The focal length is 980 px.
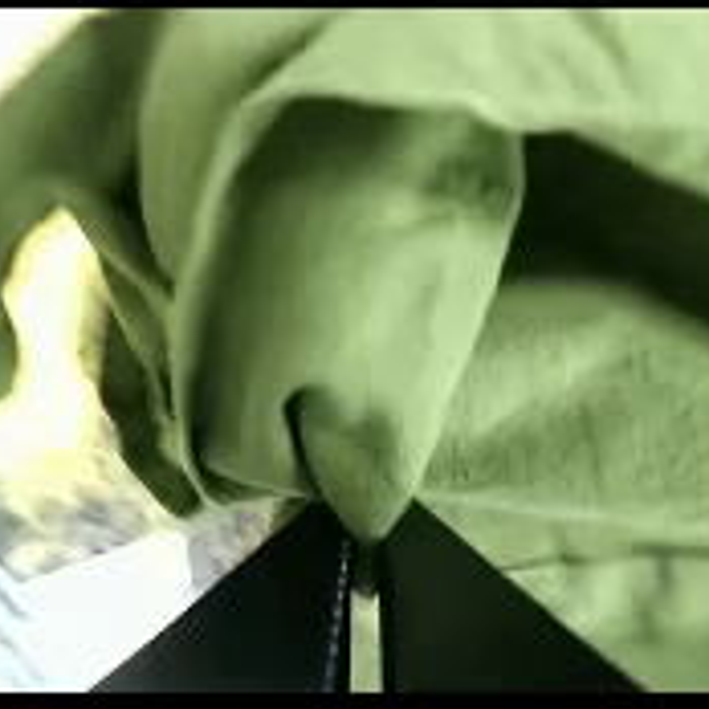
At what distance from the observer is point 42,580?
21.5 centimetres

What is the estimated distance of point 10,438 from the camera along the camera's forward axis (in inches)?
7.95

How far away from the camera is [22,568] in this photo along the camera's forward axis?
0.696ft

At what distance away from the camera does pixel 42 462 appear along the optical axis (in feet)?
0.677

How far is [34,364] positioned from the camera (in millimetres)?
200

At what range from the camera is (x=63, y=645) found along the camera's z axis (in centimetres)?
22.3

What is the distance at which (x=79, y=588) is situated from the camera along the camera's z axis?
8.65 inches
